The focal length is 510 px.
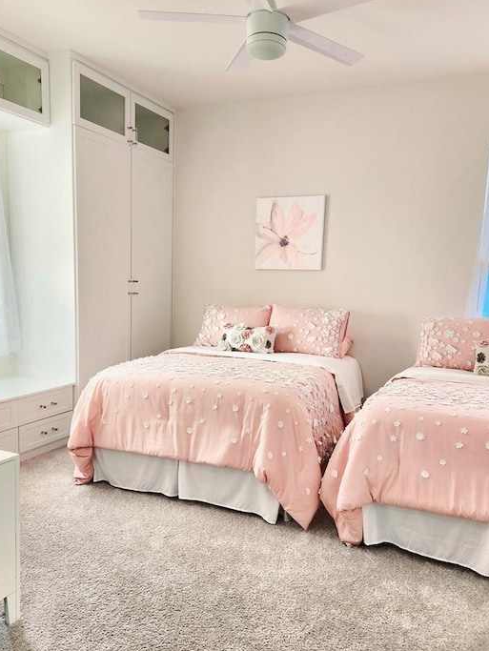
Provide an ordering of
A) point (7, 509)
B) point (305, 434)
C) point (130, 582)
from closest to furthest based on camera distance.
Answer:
point (7, 509)
point (130, 582)
point (305, 434)

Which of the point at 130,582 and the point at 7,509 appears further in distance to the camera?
the point at 130,582

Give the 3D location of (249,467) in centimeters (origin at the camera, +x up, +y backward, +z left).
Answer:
(-69, -242, -2)

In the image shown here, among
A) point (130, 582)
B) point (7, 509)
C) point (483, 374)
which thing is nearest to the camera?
point (7, 509)

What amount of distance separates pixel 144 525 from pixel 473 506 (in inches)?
56.8

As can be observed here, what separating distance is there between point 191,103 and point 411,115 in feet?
5.81

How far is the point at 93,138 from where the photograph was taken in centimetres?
353

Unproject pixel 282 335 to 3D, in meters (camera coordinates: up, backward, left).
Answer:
(-0.07, -3.73, -0.28)

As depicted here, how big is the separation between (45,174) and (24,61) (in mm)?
673

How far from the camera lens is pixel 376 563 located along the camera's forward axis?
82.7 inches

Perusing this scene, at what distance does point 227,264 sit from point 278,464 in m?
2.40

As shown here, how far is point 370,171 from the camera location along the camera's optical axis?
3.92 m

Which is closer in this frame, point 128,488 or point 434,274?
point 128,488

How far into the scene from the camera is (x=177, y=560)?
206cm

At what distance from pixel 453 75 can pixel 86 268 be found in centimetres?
285

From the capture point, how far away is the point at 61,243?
3.46 m

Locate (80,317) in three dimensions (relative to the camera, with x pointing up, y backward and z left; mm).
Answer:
(49, -3476, 1129)

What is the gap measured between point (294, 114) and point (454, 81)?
1157 millimetres

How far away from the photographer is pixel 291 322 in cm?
375

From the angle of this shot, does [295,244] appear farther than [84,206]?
Yes

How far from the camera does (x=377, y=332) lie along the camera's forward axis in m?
3.94

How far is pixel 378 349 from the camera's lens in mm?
3943

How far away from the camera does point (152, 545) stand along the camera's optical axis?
7.13 feet
